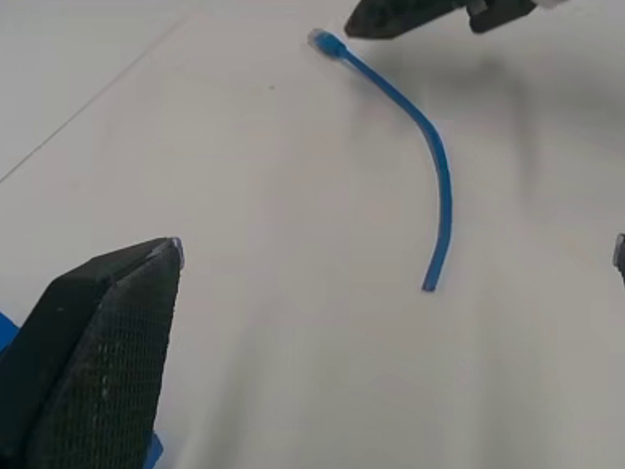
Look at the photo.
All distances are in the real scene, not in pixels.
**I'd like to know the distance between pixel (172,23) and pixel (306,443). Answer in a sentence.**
They're about 0.416 metres apart.

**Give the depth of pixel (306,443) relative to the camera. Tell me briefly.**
0.218 metres or so.

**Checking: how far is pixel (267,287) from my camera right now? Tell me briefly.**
0.276 metres or so.

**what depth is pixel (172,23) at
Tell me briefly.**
Maybe 0.532 metres.

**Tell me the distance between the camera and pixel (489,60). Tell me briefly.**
0.402 metres from the camera.

